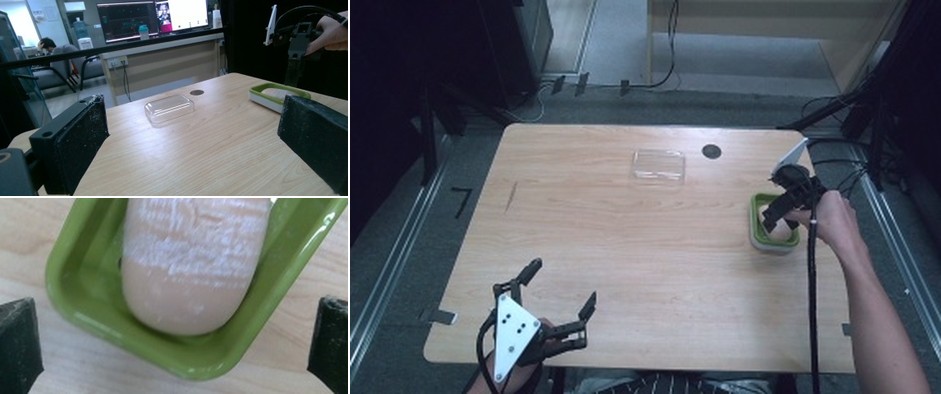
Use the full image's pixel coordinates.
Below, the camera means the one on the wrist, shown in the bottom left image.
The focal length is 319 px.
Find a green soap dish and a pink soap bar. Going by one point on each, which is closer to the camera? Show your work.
Green soap dish: pixel (89, 284), depth: about 15.3 cm
Pink soap bar: pixel (195, 230), depth: about 11.3 cm
Depths: 11.3 < 15.3
Closer to the camera: pink soap bar
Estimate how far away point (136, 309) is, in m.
0.129
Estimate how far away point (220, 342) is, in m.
0.136
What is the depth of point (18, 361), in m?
0.079
